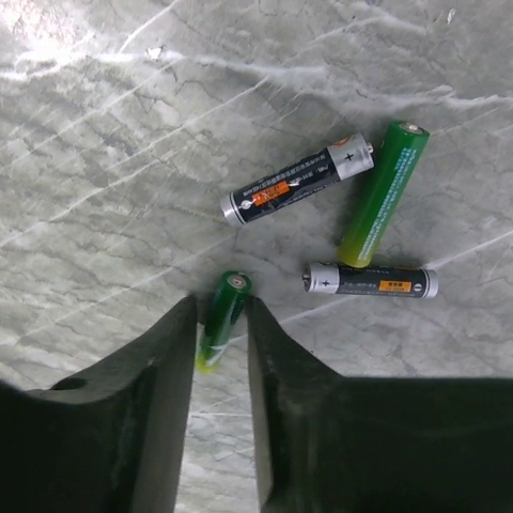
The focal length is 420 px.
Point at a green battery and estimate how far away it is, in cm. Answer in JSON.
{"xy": [401, 150], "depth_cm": 10.6}
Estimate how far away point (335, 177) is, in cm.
11.1
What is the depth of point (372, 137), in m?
0.114
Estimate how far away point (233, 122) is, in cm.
11.1
